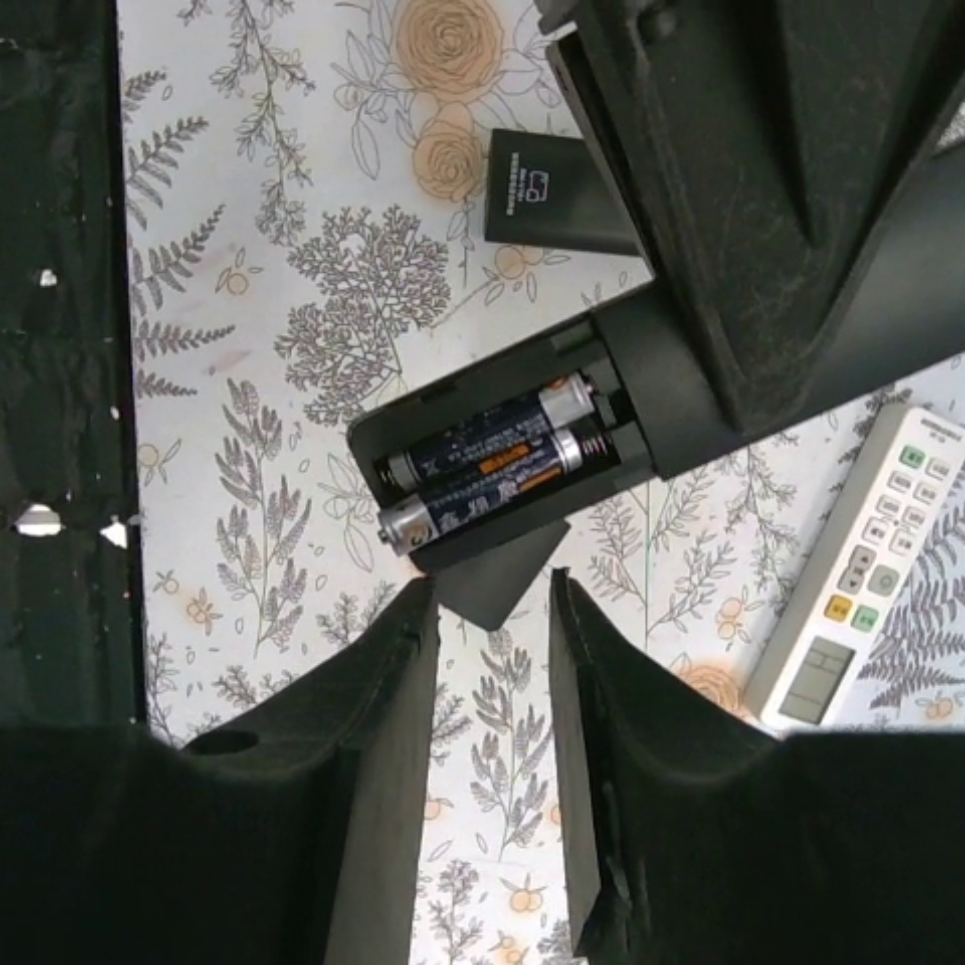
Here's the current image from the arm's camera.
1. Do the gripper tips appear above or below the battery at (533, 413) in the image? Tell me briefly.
The gripper tips appear below the battery at (533, 413) in the image.
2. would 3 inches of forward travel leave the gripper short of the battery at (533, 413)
no
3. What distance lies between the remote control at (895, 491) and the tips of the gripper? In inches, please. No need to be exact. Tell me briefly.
Distance from the fingertips to the remote control: 10 inches.
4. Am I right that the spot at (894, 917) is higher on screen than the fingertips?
No.
